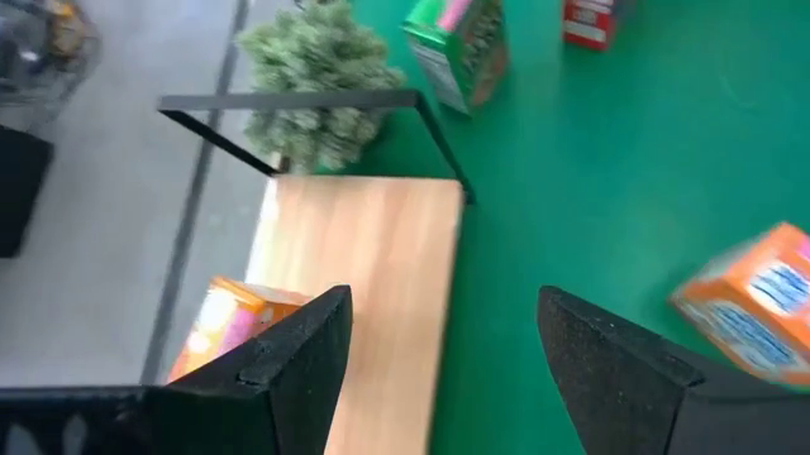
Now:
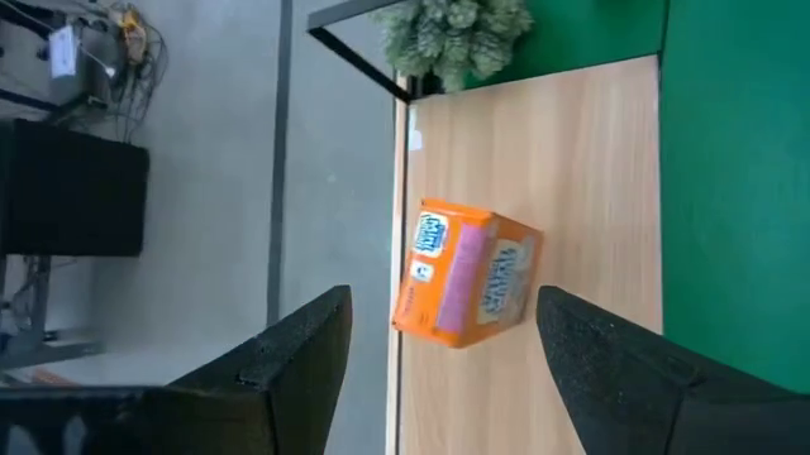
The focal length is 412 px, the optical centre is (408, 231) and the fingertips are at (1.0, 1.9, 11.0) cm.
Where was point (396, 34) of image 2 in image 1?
[254, 121]
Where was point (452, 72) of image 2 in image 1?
[300, 162]
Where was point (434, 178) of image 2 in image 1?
[279, 248]
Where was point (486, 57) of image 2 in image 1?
[328, 156]
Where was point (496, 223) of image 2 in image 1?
[271, 309]
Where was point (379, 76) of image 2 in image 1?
[238, 151]
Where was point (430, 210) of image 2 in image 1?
[216, 289]
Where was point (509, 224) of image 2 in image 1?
[289, 310]
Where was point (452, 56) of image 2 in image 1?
[299, 149]
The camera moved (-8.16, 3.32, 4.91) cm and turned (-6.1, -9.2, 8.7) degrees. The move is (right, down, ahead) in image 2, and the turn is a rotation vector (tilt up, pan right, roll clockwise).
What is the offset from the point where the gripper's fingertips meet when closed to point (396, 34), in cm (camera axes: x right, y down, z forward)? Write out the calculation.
Match in image 1: (254, 121)
Lens distortion: small
With the camera's turn undone = (254, 121) rotated by (6.1, 9.2, -8.7) degrees = (304, 99)
Shift in x = 304 - 396 = -92 px
Pixels from centre = 304 - 408 = -104 px
Depth = (focal length * move right - pixels from centre * move ahead) / shift = (412 * (-8.16) - (-104) * 4.91) / (-92) = (-3361.92 - (-510.64)) / (-92) = -2851.28 / (-92) = 31.0 cm
Right of the camera = (x - centre x) * depth / focal length = (396 - 408) * 31.0 / 412 = -0.9 cm
Down from the camera = (y - centre y) * depth / focal length = (34 - 231) * 31.0 / 412 = -14.8 cm
From the fingertips = (right, down, depth) - fingertips = (-0.9, -14.8, 31.0) - (1.0, 1.9, 11.0) = (-1.9, -16.7, 20.0) cm
If I closed now, would that point be between the fingertips? no
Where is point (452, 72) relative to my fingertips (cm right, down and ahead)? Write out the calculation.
Match in image 1: (300, 162)
Lens distortion: small
With the camera's turn undone = (300, 162) rotated by (6.1, 9.2, -8.7) degrees = (354, 131)
Shift in x = 354 - 452 = -98 px
Pixels from centre = 354 - 408 = -54 px
Depth = (focal length * move right - pixels from centre * move ahead) / shift = (412 * (-8.16) - (-54) * 4.91) / (-98) = (-3361.92 - (-265.14)) / (-98) = -3096.78 / (-98) = 31.6 cm
Right of the camera = (x - centre x) * depth / focal length = (452 - 408) * 31.6 / 412 = 3.4 cm
Down from the camera = (y - centre y) * depth / focal length = (72 - 231) * 31.6 / 412 = -12.2 cm
From the fingertips = (right, down, depth) - fingertips = (3.4, -12.2, 31.6) - (1.0, 1.9, 11.0) = (2.4, -14.1, 20.6) cm
If I closed now, would that point be between the fingertips? no
